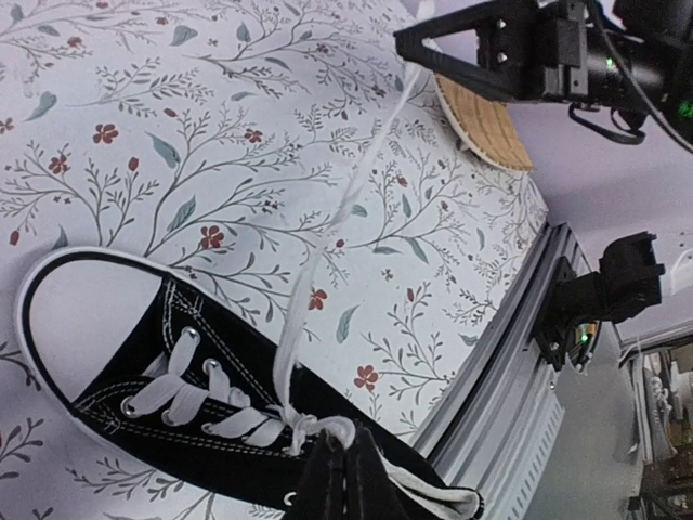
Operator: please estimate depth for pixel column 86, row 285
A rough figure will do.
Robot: 12 centimetres
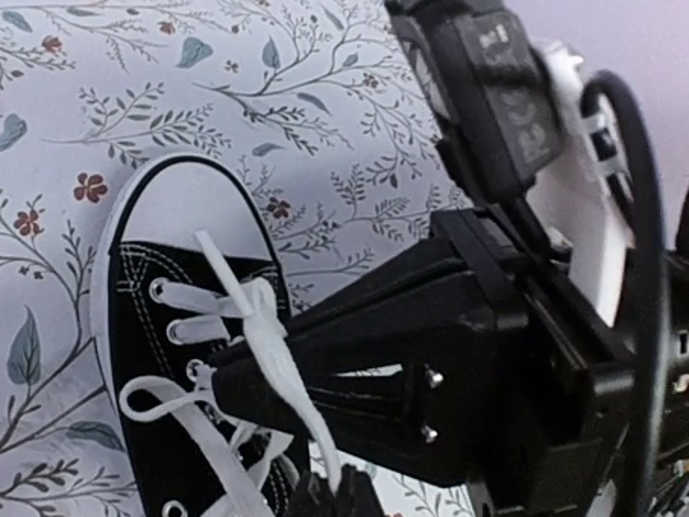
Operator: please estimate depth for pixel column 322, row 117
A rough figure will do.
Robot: 34 centimetres
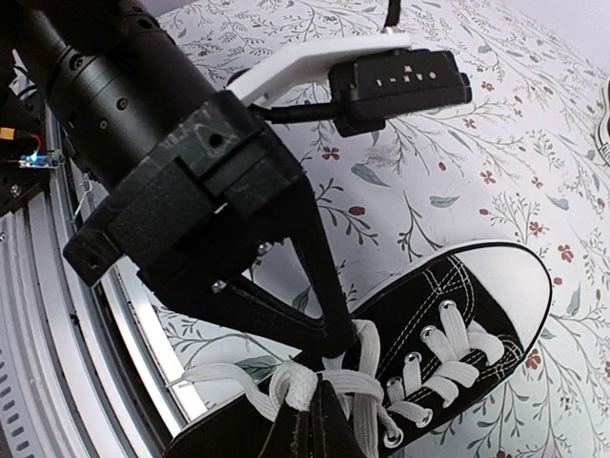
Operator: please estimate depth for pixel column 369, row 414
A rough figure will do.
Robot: 12 centimetres
